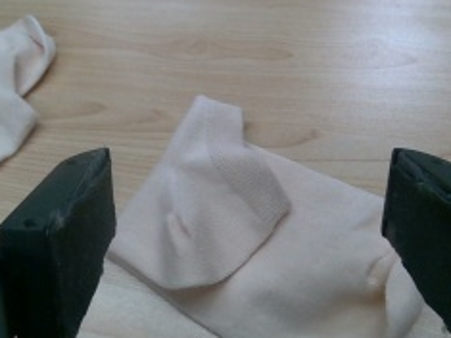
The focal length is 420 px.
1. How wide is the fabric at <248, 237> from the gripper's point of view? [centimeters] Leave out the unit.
8.1
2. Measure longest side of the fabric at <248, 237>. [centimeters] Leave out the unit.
12.3
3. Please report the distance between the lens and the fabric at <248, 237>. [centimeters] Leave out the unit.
17.4
